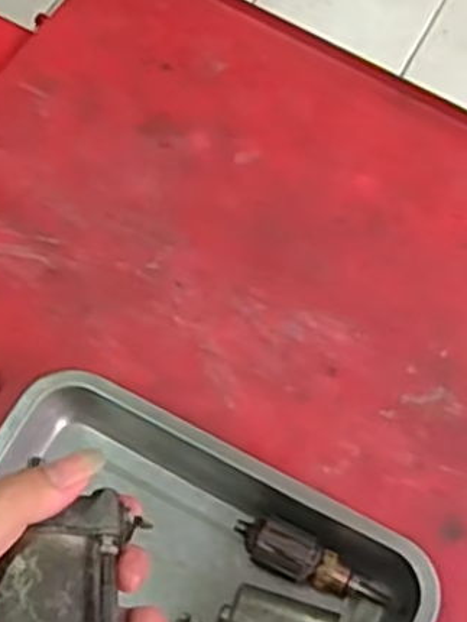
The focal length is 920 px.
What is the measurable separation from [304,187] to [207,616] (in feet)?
1.16

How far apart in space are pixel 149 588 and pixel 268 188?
33.5 cm

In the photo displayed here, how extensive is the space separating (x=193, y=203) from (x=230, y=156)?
0.05 meters

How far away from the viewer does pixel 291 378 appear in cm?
70.3

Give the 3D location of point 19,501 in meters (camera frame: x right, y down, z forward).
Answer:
(-0.076, 0.068, 0.321)

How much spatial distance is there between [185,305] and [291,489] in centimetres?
17.1

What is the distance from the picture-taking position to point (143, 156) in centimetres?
77.6

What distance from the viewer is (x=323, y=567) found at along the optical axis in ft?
2.03

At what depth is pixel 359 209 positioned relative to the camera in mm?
772

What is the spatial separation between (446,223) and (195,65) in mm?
255

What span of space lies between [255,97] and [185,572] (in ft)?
1.33

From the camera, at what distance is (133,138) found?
2.563ft

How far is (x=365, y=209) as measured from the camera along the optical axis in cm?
77.3

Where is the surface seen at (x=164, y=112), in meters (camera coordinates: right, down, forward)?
(-0.060, -0.169, 0.795)

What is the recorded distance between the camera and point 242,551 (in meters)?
0.64

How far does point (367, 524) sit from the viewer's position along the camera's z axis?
0.63 m

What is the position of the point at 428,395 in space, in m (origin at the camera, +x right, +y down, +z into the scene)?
(0.148, 0.065, 0.713)

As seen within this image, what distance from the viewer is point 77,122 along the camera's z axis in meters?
0.78
